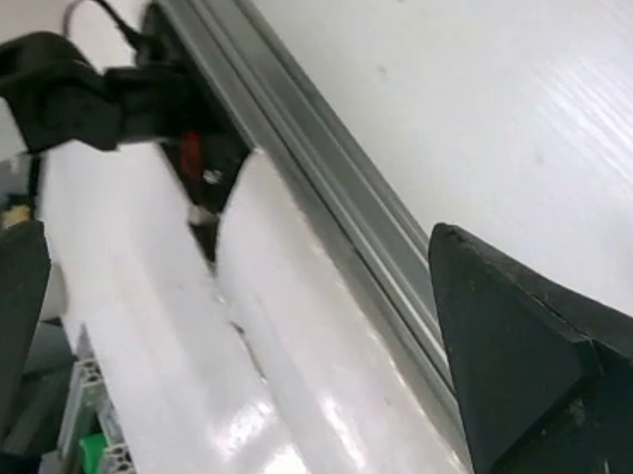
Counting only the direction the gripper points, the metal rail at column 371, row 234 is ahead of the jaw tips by 14 cm.
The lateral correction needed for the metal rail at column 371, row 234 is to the right.
